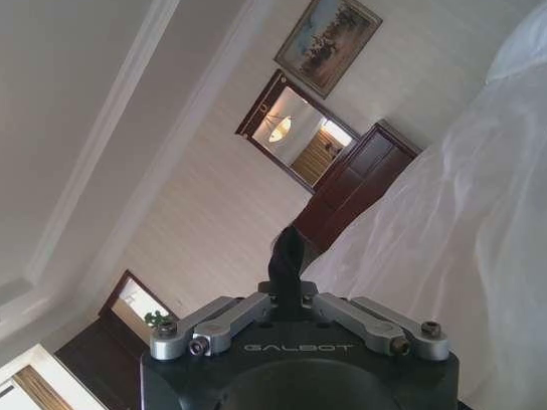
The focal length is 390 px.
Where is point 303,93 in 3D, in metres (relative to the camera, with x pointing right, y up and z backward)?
(0.268, 1.005, -3.546)

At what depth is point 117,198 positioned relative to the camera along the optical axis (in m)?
4.087

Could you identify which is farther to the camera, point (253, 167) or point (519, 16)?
point (253, 167)

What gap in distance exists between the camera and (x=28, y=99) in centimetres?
240.9

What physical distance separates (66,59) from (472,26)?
2.923 m

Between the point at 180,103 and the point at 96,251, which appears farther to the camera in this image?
the point at 96,251

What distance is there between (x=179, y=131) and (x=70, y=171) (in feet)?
3.756

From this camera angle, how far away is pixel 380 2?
3178 mm

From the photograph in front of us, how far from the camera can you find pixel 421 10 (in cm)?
309.3

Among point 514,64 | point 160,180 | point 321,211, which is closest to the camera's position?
point 514,64

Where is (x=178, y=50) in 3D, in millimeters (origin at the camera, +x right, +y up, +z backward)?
(-769, 1253, -3147)

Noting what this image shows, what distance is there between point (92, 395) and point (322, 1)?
476.9 cm

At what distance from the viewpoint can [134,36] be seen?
2.792 m

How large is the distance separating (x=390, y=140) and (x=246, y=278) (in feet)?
7.025

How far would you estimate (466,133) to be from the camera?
917mm

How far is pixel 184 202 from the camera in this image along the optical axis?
4288mm

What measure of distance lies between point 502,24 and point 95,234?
4241mm

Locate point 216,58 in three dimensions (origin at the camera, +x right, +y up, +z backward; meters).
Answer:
(-0.536, 1.385, -3.684)

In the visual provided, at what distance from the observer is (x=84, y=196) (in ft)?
11.603

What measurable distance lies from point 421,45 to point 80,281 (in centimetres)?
454.1

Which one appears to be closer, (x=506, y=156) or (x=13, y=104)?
(x=506, y=156)

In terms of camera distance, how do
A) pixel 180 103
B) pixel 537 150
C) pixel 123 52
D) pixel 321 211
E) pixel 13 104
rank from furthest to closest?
pixel 180 103, pixel 321 211, pixel 123 52, pixel 13 104, pixel 537 150

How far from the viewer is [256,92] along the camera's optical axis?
371.7 cm
